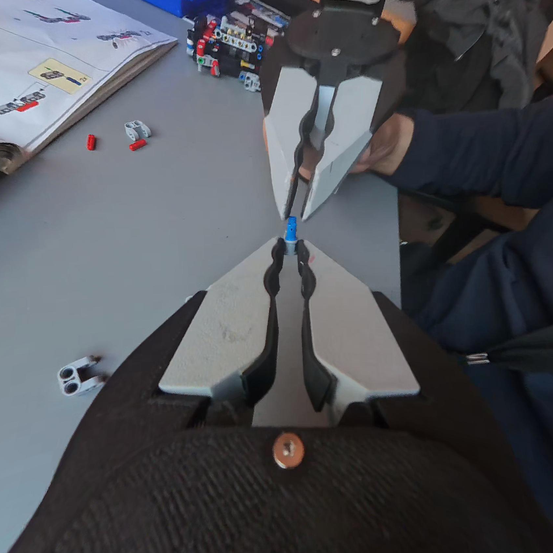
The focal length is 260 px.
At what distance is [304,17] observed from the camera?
6.73 inches

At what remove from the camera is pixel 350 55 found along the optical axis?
0.157 metres

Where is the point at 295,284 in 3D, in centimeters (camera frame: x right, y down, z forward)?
(1.6, 0.6, 21.0)

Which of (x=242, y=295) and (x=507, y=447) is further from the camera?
(x=242, y=295)

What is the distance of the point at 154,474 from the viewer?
5.0 centimetres

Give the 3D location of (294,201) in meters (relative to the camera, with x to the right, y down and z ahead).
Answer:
(0.019, -0.073, 0.252)

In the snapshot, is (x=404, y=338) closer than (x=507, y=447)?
No

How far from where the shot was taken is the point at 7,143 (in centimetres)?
18.5

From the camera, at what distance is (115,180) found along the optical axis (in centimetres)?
21.4

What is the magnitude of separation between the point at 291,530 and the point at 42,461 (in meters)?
0.150

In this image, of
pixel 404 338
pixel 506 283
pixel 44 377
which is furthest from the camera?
pixel 506 283

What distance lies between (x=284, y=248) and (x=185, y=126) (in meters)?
0.209

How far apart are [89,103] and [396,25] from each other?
0.517 metres

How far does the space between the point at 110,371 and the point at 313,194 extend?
0.149m

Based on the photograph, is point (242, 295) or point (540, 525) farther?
point (242, 295)

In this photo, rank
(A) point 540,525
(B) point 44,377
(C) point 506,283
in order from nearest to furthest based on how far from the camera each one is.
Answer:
(A) point 540,525, (B) point 44,377, (C) point 506,283

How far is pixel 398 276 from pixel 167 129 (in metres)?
0.262

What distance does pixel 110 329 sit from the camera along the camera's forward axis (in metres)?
0.165

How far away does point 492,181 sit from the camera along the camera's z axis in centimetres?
30.6

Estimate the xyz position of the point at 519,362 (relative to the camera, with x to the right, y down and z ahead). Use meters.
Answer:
(0.175, 0.061, 0.180)

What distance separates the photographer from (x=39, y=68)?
23.4 centimetres

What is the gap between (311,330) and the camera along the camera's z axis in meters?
0.080

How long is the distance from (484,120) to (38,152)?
0.434 meters
